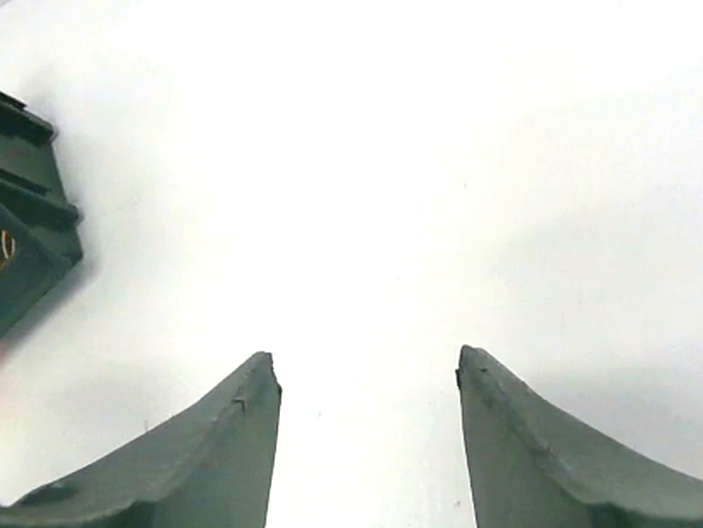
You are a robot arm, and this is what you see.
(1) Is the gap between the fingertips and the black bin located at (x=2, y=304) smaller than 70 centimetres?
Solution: Yes
